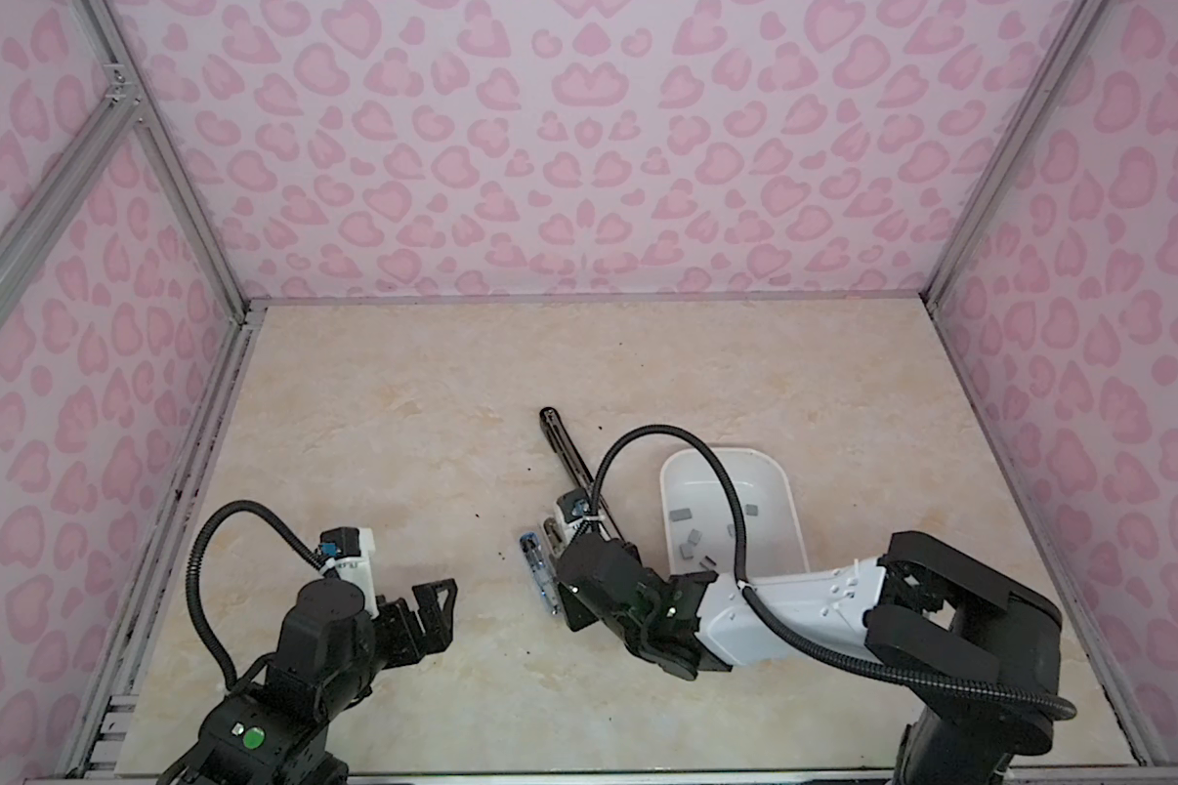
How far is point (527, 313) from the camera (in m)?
1.218
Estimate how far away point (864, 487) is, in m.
1.006
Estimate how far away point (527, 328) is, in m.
1.198
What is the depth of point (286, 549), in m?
0.689
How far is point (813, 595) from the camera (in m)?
0.544
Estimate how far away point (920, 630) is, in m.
0.466
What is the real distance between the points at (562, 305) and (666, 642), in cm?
67.6
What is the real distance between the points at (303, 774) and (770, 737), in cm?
50.6
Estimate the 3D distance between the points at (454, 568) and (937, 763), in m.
0.559
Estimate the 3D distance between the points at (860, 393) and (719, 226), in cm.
33.7
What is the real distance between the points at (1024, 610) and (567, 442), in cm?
61.5
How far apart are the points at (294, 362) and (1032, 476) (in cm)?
111.7
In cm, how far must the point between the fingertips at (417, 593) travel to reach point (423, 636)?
9.4
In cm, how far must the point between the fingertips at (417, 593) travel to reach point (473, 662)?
12.0
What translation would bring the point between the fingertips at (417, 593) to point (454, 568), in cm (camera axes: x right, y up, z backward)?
2.6, -0.7, -12.1
